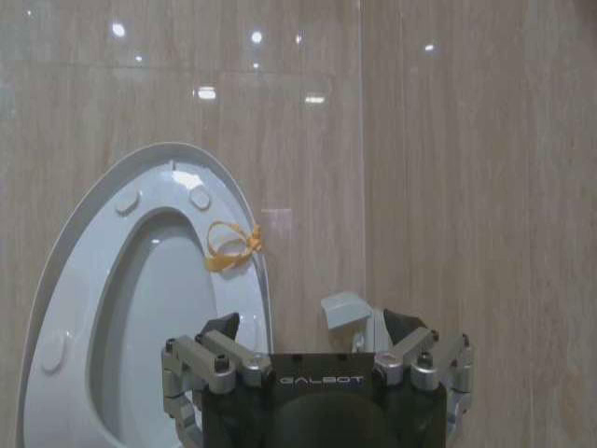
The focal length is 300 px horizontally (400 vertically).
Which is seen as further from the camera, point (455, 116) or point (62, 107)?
point (62, 107)

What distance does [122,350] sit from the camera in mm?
484

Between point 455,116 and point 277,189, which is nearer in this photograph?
point 455,116

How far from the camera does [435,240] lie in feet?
1.617

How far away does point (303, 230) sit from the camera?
0.810 metres

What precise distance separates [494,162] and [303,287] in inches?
20.48

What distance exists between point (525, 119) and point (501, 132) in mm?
37

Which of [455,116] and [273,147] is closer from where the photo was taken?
[455,116]

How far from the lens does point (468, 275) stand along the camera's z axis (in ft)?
1.352

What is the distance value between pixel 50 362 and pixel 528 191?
614 mm

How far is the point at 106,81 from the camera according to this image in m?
0.765

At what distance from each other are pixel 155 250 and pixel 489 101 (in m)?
0.518

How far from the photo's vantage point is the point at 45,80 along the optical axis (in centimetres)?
74.4

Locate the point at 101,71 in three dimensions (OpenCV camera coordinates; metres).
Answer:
(-0.500, -0.298, 0.765)

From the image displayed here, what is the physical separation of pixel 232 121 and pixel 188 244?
369 millimetres

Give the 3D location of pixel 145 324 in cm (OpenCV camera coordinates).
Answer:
(-25.2, 11.6, 49.4)

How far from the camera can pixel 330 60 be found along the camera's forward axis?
852 mm

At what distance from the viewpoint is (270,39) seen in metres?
0.832

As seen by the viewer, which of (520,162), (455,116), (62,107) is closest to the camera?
(520,162)

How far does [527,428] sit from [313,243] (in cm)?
55.0

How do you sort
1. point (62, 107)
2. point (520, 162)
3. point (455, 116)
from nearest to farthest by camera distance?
point (520, 162), point (455, 116), point (62, 107)

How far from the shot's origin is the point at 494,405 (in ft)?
1.187

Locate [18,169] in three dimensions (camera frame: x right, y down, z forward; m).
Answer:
(-0.667, -0.107, 0.722)
